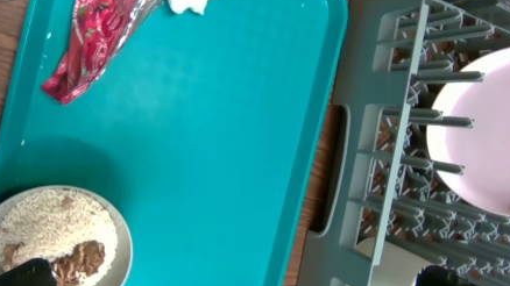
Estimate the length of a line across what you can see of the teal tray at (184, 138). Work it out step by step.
Actual size ~ 30.2 cm
Opposite edges: (7, 100), (309, 170)
Size in the image = sqrt((309 - 7)**2 + (170 - 100)**2) = 310 px
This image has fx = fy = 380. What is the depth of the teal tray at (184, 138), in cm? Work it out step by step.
Distance from the camera = focal length * actual size / size in the image = 380 * 30.2 / 310 = 37.0 cm
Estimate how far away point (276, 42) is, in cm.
40.8
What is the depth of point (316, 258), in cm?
43.4
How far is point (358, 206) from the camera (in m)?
0.402
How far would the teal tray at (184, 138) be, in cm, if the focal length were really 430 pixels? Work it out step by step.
Distance from the camera = focal length * actual size / size in the image = 430 * 30.2 / 310 = 41.9 cm
